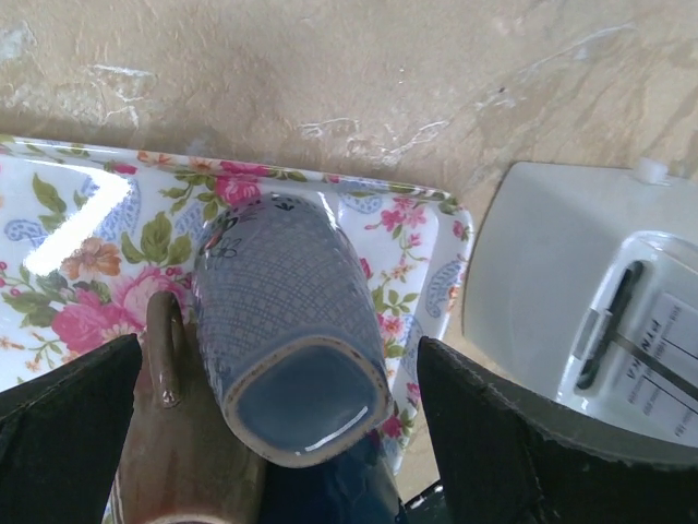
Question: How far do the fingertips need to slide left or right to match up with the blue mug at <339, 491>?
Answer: 22 mm to the right

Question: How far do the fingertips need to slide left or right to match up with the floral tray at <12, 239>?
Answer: 108 mm to the left

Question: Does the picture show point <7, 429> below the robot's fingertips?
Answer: yes

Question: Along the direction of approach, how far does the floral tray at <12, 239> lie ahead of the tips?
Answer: 51 mm

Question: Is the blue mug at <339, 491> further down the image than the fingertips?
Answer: yes

